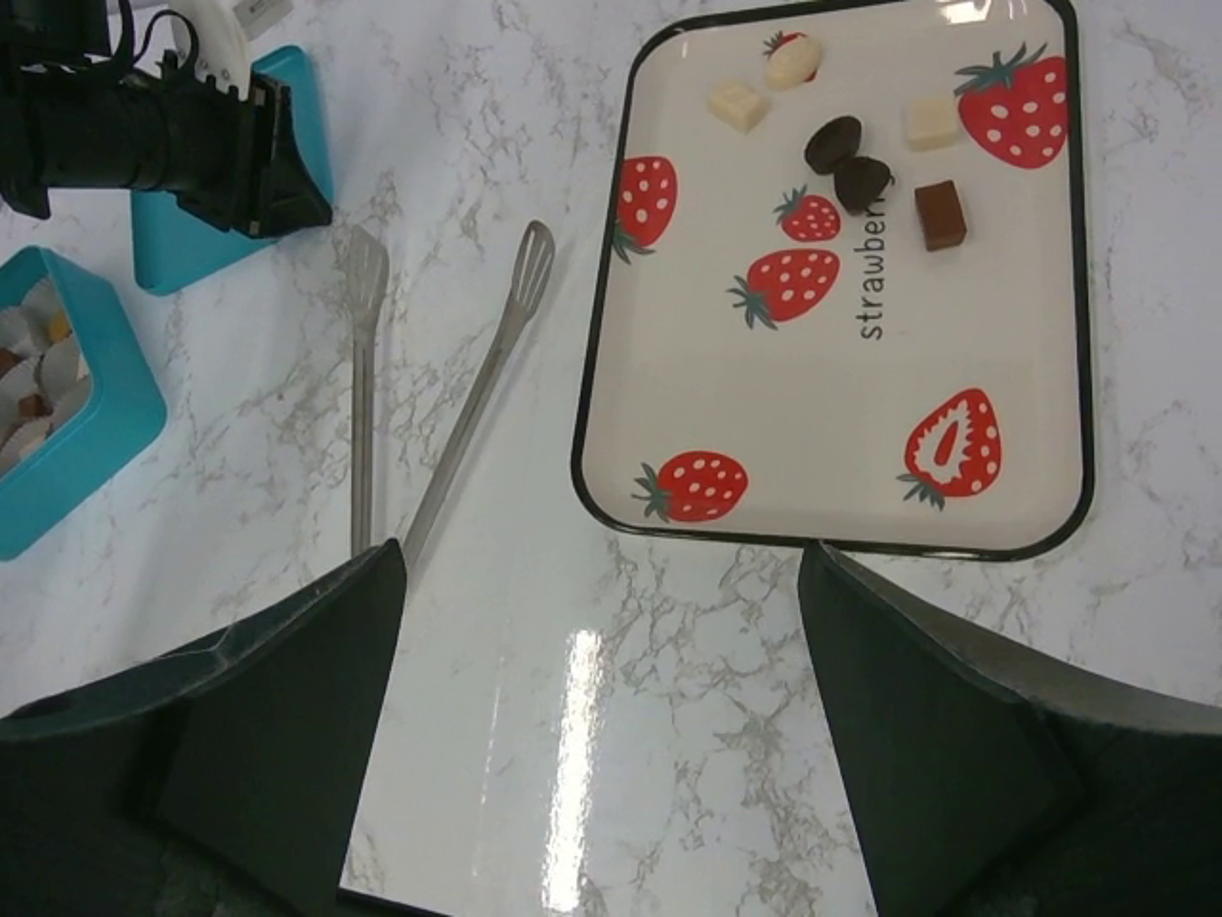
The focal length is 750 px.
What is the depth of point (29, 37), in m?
0.358
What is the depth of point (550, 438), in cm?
46.1
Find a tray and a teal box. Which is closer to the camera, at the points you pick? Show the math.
Tray: pixel (905, 415), depth: about 39.8 cm
Teal box: pixel (121, 419), depth: about 53.2 cm
Comparison: 39.8 < 53.2
Closer to the camera: tray
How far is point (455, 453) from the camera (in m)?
0.477
